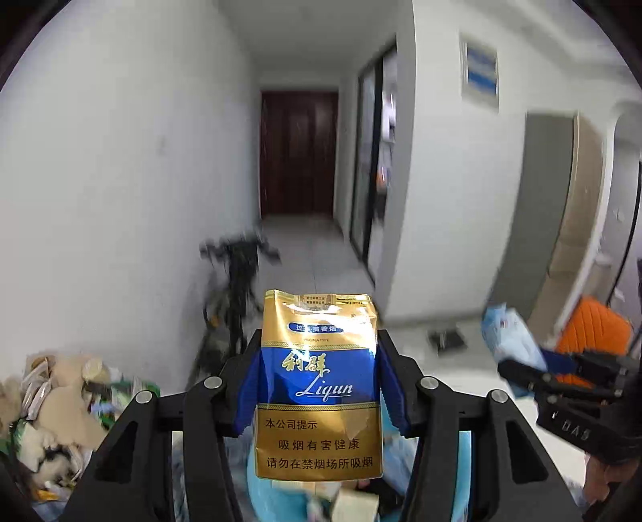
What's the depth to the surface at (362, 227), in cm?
264.0 cm

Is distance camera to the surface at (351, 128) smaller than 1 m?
No

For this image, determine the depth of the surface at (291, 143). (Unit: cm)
344.7 cm

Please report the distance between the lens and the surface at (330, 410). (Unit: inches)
3.5 in

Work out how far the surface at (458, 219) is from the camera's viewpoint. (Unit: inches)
54.7 in

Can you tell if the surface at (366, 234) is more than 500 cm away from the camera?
No

